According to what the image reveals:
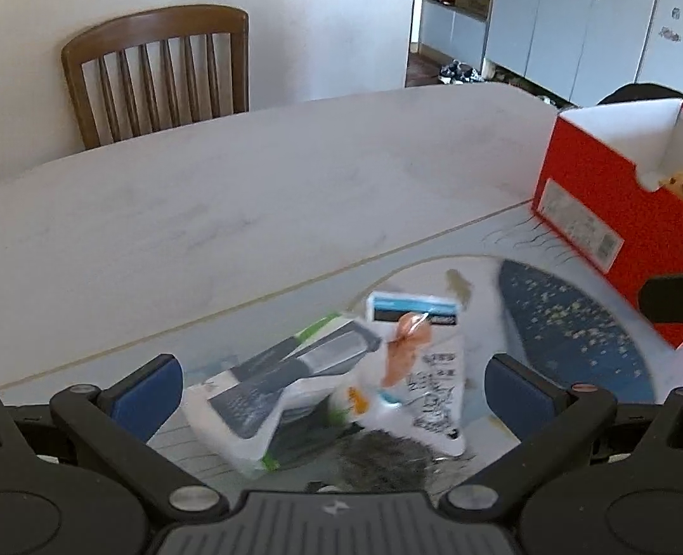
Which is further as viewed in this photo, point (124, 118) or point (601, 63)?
point (601, 63)

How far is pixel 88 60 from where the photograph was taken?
86.8 cm

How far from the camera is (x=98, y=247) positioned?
38.0cm

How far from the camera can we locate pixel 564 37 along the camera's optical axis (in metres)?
1.984

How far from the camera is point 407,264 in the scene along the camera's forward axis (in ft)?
1.266

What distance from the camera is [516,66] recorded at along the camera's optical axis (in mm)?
2350

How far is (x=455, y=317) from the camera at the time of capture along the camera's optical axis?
33.0 centimetres

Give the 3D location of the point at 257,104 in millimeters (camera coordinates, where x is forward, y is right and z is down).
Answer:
(1237, -231, -475)

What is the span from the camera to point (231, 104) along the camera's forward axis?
1131 mm

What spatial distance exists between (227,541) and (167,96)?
1199 millimetres

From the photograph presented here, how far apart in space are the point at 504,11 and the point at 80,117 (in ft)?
7.499

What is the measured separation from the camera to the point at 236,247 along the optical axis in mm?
389

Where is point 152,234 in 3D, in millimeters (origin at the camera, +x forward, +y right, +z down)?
(396, -167, -37)

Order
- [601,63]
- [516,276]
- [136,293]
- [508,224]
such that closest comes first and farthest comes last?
1. [136,293]
2. [516,276]
3. [508,224]
4. [601,63]

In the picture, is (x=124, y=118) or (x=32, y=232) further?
(x=124, y=118)

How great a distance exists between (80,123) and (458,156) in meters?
0.887

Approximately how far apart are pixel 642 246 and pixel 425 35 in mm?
3042

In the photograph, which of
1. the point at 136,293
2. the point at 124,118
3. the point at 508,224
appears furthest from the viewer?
the point at 124,118

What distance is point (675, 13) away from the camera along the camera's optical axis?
141.1cm

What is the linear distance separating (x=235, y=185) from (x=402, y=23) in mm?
1111

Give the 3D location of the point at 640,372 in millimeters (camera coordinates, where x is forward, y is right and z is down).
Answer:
(309, 230, 76)

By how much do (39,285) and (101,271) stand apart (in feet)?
0.195

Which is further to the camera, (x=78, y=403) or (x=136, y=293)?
(x=136, y=293)
